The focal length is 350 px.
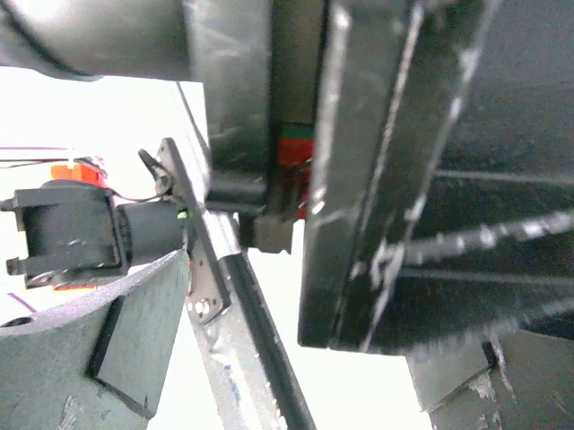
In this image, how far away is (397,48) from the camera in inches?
1.25

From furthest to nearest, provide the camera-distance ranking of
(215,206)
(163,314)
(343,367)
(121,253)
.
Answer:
(121,253) → (343,367) → (163,314) → (215,206)

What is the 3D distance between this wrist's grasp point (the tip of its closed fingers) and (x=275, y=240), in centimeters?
8.3

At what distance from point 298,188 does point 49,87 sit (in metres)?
0.59

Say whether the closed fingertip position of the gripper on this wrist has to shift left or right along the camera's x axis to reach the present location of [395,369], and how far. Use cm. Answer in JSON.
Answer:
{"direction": "right", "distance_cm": 6.0}

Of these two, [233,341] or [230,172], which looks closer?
[230,172]

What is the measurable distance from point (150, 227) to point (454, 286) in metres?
0.31

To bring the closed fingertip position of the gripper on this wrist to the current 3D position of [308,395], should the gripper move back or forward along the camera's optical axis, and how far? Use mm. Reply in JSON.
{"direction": "forward", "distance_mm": 100}

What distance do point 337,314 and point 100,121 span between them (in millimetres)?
671

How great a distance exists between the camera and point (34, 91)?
51.3cm

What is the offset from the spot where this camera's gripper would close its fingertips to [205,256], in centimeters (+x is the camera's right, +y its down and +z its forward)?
(-7.7, 2.8, 18.2)

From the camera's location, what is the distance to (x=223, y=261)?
0.33 metres

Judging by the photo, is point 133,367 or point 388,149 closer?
point 388,149

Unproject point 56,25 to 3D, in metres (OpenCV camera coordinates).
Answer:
(-0.039, -0.031, 0.060)

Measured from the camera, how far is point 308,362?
0.25 metres

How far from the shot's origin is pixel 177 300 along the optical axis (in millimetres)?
134

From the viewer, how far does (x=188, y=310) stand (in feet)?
1.24

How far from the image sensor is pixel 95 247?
0.28 meters

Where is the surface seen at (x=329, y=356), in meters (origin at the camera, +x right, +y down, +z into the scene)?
(0.027, 0.097, 0.229)

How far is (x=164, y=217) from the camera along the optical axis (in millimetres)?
337

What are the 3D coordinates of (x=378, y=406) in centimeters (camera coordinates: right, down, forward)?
(5.2, 11.5, 20.0)

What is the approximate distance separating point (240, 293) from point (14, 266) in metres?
0.17

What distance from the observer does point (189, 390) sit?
0.41m

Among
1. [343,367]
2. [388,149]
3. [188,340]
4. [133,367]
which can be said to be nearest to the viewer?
[388,149]

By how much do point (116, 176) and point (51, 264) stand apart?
38.7 cm

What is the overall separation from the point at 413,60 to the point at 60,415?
90mm

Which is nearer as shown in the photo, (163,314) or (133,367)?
(133,367)
